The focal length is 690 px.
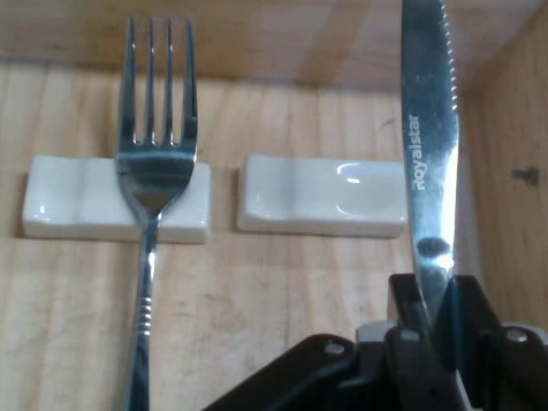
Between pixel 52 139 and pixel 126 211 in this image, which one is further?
pixel 52 139

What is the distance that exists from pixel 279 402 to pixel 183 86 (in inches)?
8.46

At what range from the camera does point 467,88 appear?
0.34m

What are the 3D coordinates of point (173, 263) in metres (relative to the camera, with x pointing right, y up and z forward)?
(-0.043, -0.024, 0.298)

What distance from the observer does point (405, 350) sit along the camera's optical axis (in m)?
0.13

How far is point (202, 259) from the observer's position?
30.0cm

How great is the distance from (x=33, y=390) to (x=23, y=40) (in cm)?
15.1

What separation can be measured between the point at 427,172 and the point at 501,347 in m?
0.06

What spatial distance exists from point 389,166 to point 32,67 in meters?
0.17

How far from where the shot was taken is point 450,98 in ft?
0.59

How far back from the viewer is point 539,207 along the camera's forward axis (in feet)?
0.92

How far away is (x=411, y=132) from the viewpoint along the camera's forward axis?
0.18 meters

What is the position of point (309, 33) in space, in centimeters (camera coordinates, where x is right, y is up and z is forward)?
(1.6, 7.6, 30.9)

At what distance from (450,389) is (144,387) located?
0.18 metres

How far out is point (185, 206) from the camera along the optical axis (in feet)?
0.96

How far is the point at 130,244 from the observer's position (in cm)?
29.9

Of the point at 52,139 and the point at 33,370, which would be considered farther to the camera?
the point at 52,139

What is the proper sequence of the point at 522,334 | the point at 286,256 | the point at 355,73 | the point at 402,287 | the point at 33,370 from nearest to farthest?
the point at 522,334 → the point at 402,287 → the point at 33,370 → the point at 286,256 → the point at 355,73

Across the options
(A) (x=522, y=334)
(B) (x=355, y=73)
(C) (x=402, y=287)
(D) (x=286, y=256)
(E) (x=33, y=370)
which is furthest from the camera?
(B) (x=355, y=73)

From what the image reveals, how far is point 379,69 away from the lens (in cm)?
33.0

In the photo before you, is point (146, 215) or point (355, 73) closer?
point (146, 215)

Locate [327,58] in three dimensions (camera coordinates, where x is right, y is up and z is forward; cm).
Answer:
(2.5, 6.9, 32.3)

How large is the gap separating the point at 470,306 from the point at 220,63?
8.13 inches
